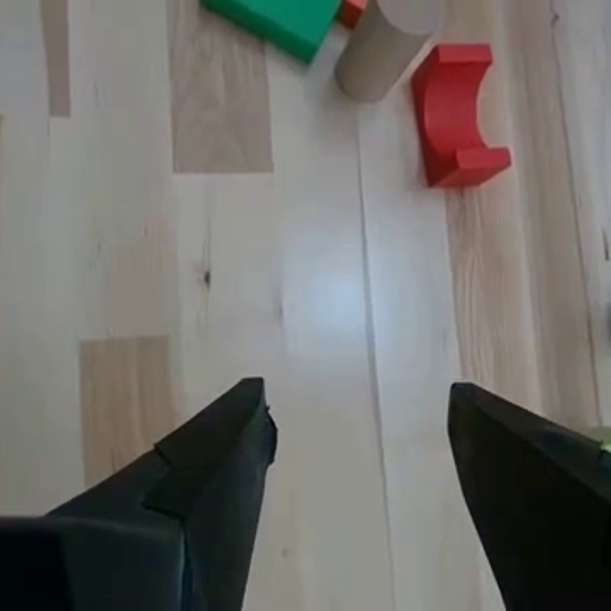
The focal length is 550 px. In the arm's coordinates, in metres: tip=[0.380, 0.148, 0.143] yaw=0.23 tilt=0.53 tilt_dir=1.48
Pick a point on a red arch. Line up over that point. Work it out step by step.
Red arch: at (459, 112)
Spot straight below the gripper: (275, 394)
Offset right in the image ≈ 0.089 m
Offset up in the image ≈ 0.139 m
Image right, in the arm's axes = (cos(yaw), sin(yaw)) = (cos(0.23), sin(0.23)) = (0.974, 0.228)
Image up, in the arm's axes = (-sin(yaw), cos(yaw)) = (-0.228, 0.974)
Move = offset right × image right + offset up × image up = 0.089 × (0.974, 0.228) + 0.139 × (-0.228, 0.974) = (0.055, 0.156) m
New position = tip + move = (0.380, 0.148) + (0.055, 0.156) = (0.435, 0.304) m
Distance to move = √(0.055² + 0.156²) = 0.165 m
Lined up already (within 0.02 m)? 0.165 ≥ 0.02, so no
